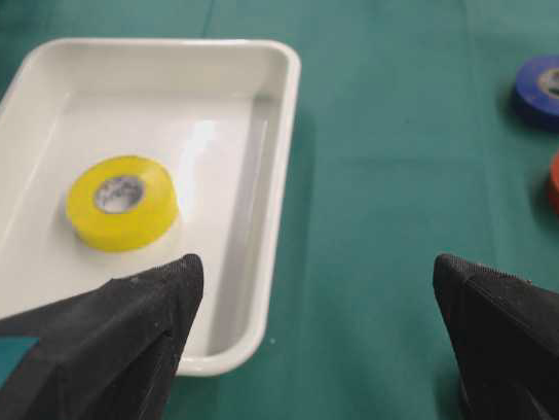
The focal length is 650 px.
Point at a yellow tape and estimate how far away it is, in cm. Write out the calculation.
Position in the image: (120, 206)
Edge pixels: (75, 227), (170, 180)
Size in the image = √((170 - 75)² + (227 - 180)²) = 106 px
Actual size ≈ 7.3 cm
Distance from the camera = focal length · actual size / size in the image = 650 · 7.3 / 106 = 44.8 cm
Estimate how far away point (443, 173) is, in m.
0.496
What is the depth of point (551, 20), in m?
0.606
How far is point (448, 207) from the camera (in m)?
0.476
